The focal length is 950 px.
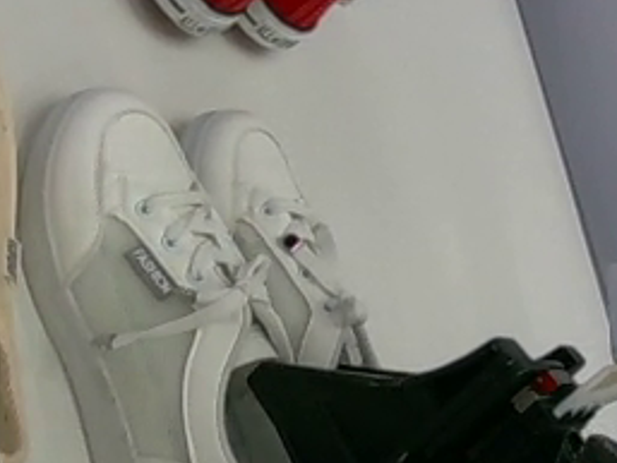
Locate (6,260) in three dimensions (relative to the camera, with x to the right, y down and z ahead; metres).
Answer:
(-0.114, 0.011, 0.357)

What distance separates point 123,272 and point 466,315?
0.355 m

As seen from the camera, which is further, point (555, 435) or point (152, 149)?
point (152, 149)

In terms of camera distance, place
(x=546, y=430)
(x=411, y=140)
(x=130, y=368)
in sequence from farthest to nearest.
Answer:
1. (x=411, y=140)
2. (x=130, y=368)
3. (x=546, y=430)

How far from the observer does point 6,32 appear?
1.591ft

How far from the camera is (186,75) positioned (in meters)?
0.572

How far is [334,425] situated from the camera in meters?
0.374

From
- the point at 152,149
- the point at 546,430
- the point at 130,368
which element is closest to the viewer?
the point at 546,430

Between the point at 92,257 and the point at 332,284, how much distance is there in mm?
124

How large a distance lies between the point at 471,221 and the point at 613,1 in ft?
1.343

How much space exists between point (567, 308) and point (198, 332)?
509 millimetres

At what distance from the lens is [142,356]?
0.400 meters

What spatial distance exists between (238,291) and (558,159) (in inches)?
23.68

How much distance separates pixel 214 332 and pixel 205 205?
7.1cm

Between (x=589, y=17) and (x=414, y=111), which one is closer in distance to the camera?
(x=414, y=111)

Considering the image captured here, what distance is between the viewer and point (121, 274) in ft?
1.351

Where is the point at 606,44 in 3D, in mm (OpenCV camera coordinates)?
(317, -197, 1031)

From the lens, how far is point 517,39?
0.967 meters

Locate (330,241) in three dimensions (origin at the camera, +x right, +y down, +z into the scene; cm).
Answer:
(1.1, 0.6, 50.4)

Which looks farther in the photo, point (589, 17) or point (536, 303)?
point (589, 17)

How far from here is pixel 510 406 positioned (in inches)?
13.41

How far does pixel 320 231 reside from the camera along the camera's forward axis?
50.3cm

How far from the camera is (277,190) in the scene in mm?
513
